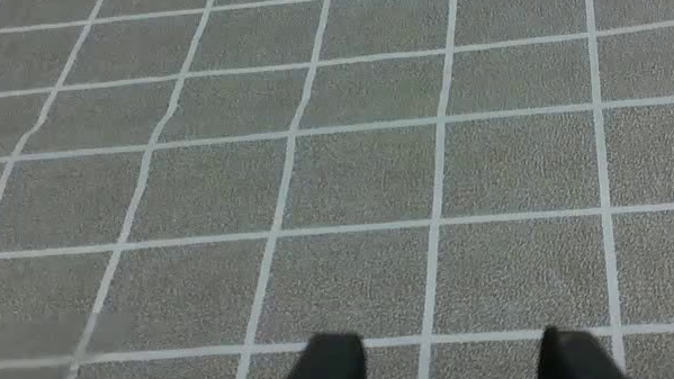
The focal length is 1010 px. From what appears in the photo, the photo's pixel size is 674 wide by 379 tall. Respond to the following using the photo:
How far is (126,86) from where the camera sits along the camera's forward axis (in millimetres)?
372

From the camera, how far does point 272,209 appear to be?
310 mm

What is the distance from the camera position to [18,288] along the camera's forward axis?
1.023ft

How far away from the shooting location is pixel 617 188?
28.5 cm

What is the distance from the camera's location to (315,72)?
35.4 cm

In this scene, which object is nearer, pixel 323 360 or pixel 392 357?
pixel 323 360

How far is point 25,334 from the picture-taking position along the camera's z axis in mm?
298

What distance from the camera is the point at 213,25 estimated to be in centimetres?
38.8

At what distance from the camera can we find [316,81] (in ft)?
1.15

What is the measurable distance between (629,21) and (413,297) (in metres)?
0.13

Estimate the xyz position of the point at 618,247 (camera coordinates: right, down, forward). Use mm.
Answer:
(76, 16, 270)

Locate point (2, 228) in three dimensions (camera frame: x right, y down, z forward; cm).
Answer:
(-10.5, 1.2, 33.2)

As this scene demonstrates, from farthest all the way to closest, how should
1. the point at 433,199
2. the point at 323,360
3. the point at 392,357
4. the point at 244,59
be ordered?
the point at 244,59 > the point at 433,199 > the point at 392,357 > the point at 323,360

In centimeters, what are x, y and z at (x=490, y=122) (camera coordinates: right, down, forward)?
(4.8, -2.1, 31.6)

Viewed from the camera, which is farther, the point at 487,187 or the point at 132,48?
the point at 132,48

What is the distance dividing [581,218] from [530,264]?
21 mm

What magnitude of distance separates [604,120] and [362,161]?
75 mm

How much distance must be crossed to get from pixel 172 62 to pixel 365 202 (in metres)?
0.11

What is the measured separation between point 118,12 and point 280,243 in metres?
0.16

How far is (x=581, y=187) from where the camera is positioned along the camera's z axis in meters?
0.29

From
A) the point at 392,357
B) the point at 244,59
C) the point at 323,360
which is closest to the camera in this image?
the point at 323,360

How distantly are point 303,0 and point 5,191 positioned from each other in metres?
0.13

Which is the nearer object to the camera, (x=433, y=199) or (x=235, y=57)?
(x=433, y=199)
